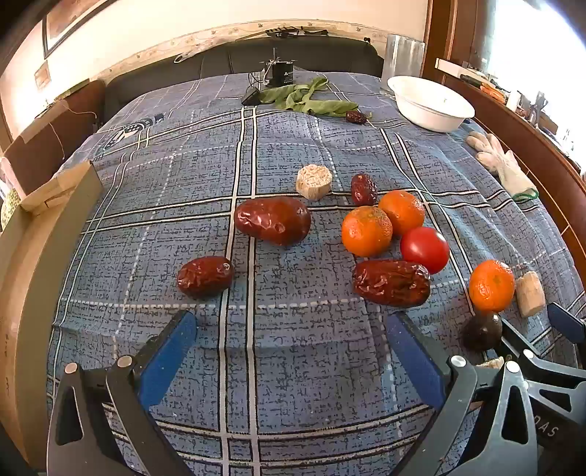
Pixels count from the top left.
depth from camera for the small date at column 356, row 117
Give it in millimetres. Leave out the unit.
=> 252
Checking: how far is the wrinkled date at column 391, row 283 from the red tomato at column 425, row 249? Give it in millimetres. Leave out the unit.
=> 33
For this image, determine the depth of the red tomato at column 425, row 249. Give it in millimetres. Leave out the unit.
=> 112
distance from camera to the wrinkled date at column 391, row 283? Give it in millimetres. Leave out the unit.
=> 102
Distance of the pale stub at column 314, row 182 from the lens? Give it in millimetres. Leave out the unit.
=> 157
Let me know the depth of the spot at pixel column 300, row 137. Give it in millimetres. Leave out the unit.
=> 226
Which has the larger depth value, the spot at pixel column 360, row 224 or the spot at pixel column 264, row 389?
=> spot at pixel column 360, row 224
